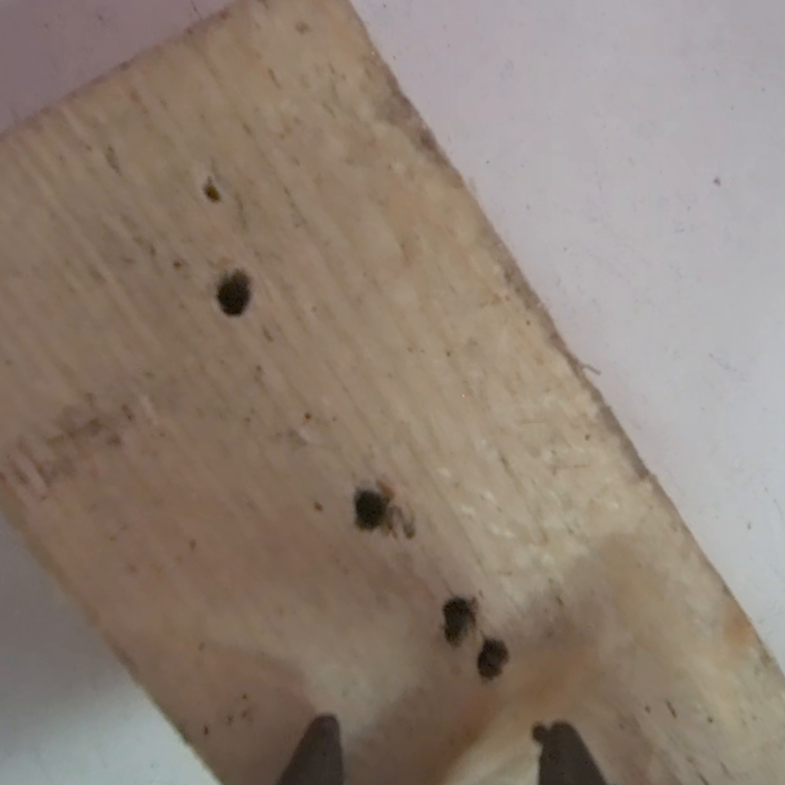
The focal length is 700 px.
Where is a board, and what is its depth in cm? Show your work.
Pixel: (191, 360)
Endpoints: (179, 732), (629, 440)
Apparent span = sqrt((629 - 179)**2 + (732 - 440)**2) = 536 px
True span ~ 8.1 cm
Distance = focal length * true span / apparent span = 700 * 8.1 / 536 = 10.6 cm
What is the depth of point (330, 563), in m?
0.102
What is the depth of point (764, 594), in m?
0.174
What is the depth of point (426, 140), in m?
0.112
